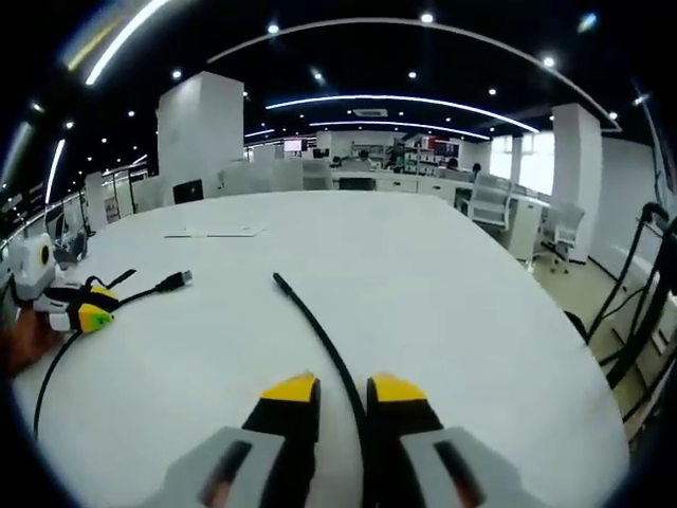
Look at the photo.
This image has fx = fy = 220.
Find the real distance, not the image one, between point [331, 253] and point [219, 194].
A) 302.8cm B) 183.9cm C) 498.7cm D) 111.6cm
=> A)
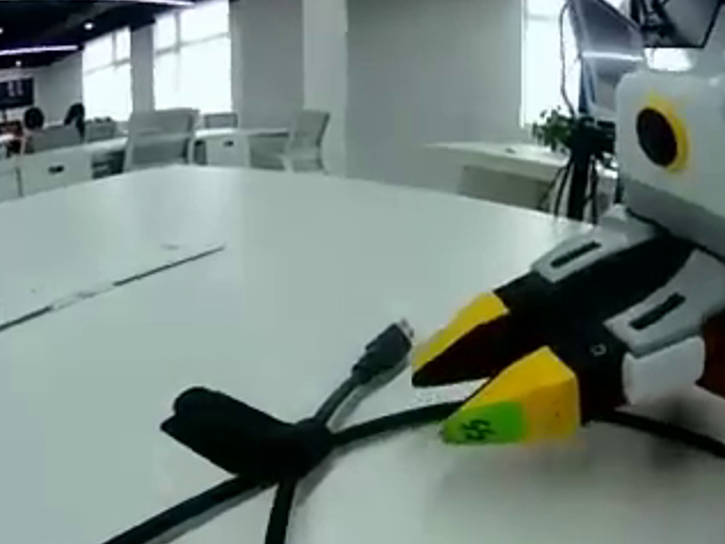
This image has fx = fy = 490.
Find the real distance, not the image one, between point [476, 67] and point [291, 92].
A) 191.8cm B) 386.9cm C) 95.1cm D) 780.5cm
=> A)
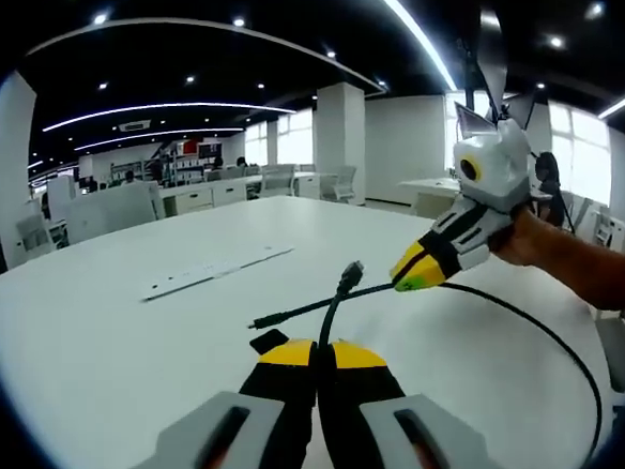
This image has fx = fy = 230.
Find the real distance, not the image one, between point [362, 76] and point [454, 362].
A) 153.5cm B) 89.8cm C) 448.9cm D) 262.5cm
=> C)
